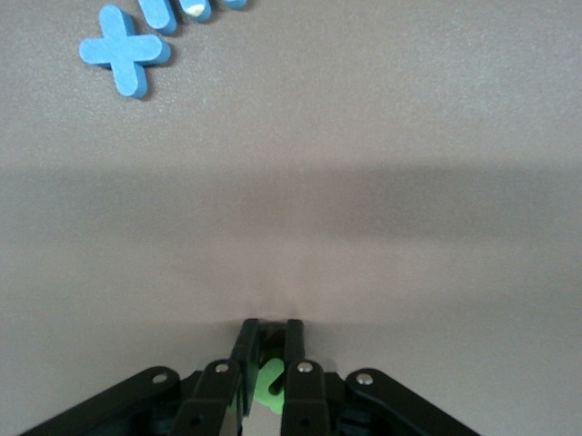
Input: The point at column 19, row 230 is how far from the camera? (Unit: cm) No need to be exact.
Output: 15
Input: From the camera's point of view, is the point at column 456, row 252 more than 6.6 cm away?
Output: Yes.
Input: Estimate the camera's range to the green letter @ column 267, row 381. (Unit: cm) No need to be exact.
Output: 15
Input: Depth estimate for the point at column 75, row 366, please. (Unit: cm) No need to be exact.
Output: 16
Input: distance from camera to the point at column 174, row 56? (Unit: cm) No need to be exact.
Output: 13
Input: Can you tell how far the point at column 460, row 121 is from the camera? (Unit: cm) No need to be exact.
Output: 13
Input: From where this photo was taken, how far away is the point at column 237, row 204? (Unit: cm) No need to be exact.
Output: 14
